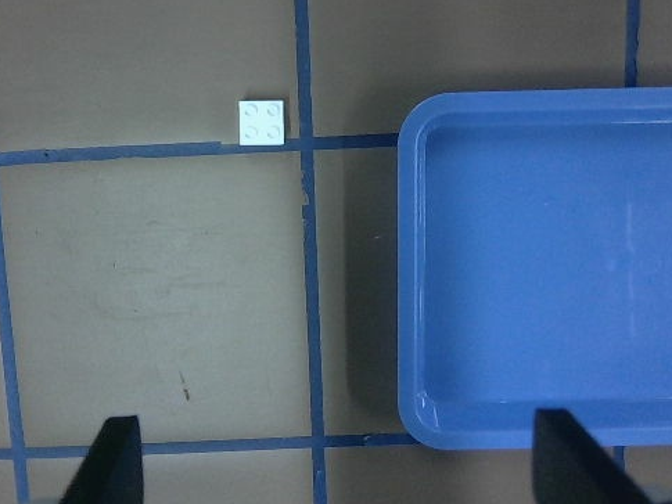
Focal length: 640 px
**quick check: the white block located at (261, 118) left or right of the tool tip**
I'm going with left.

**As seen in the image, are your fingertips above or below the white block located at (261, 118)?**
In the image, the fingertips are below the white block located at (261, 118).

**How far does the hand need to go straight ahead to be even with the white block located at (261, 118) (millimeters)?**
The white block located at (261, 118): 316 mm.

